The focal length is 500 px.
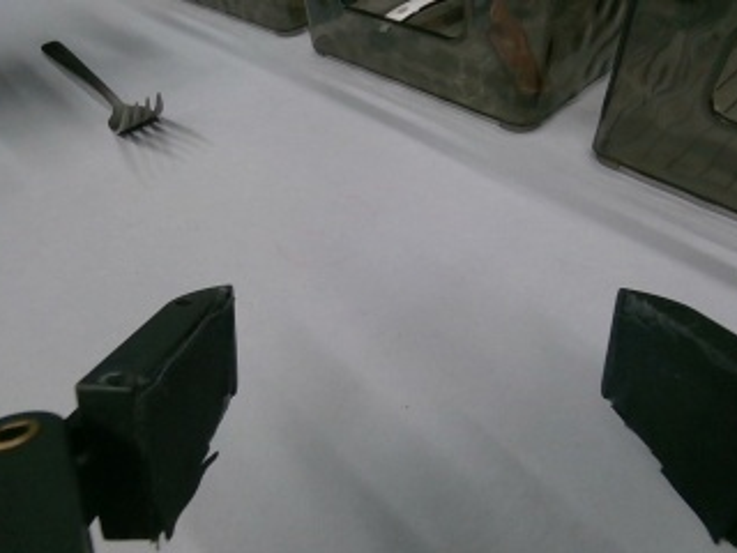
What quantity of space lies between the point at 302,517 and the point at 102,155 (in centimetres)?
20.2

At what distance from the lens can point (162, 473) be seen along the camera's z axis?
0.218 ft

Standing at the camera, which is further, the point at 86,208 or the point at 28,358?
the point at 86,208

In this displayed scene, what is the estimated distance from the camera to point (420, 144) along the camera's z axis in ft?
0.715

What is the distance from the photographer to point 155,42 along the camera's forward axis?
12.89 inches

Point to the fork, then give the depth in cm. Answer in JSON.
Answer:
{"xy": [107, 91], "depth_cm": 28.3}

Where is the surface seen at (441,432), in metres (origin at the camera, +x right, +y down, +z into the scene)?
(0.019, 0.041, 0.132)

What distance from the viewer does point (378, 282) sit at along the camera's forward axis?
0.169 m

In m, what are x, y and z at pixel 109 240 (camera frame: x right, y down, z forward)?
(-0.103, -0.014, 0.198)

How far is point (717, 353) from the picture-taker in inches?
2.78

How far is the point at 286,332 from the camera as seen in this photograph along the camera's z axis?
0.521 feet

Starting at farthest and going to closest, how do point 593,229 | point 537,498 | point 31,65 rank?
point 31,65 → point 593,229 → point 537,498

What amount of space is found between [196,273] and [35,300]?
0.060 metres

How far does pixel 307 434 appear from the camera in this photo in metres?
0.135

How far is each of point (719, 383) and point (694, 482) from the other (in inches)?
0.67

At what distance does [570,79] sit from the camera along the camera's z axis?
21.5 centimetres

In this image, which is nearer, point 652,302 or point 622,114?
point 652,302

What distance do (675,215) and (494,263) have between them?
6.8 centimetres
